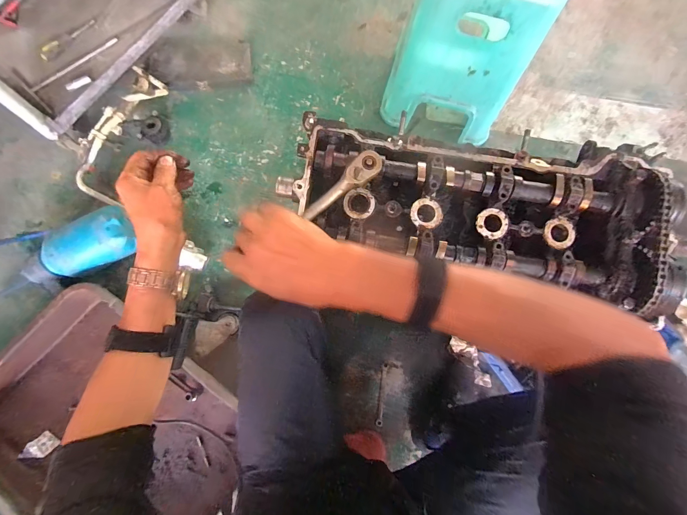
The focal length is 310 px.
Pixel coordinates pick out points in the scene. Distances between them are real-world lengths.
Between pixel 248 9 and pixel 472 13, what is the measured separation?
2.776 ft

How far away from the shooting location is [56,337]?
0.814 meters

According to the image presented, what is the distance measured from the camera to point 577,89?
120.8 cm

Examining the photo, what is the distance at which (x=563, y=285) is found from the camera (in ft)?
1.248

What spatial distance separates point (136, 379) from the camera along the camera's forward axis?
0.333 meters

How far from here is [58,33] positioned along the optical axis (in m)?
0.919

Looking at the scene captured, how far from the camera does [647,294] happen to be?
35.9 cm

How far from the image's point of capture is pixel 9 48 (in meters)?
0.870

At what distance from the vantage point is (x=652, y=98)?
114.0 centimetres

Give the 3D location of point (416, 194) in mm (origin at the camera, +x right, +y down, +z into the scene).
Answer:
(95, -82, 406)

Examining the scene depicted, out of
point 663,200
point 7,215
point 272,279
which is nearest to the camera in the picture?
point 272,279

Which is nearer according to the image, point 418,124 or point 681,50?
point 418,124

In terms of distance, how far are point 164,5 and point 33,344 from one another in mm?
1018

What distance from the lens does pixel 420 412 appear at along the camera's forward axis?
825 millimetres

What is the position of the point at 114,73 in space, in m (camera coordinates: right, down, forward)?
(-0.663, -0.532, 0.907)

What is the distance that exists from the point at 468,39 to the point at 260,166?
65.5 cm

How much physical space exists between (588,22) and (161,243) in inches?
69.87

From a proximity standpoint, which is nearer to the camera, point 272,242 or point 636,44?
point 272,242

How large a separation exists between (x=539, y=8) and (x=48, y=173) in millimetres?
1405

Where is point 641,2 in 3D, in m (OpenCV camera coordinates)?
(1.131, -0.967, 1.191)

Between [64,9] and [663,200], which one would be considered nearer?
[663,200]

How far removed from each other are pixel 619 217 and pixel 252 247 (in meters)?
0.437

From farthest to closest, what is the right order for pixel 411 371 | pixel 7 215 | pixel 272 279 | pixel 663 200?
pixel 7 215, pixel 411 371, pixel 663 200, pixel 272 279
